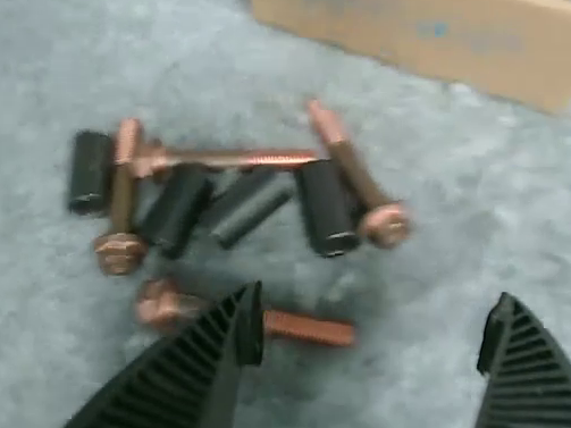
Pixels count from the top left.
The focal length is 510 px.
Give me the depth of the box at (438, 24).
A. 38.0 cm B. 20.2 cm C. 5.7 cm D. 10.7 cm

B. 20.2 cm

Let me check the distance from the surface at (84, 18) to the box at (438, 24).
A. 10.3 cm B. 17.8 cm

B. 17.8 cm

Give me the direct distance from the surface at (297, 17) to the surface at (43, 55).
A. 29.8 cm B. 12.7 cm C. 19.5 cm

B. 12.7 cm

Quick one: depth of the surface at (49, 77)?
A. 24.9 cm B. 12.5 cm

A. 24.9 cm

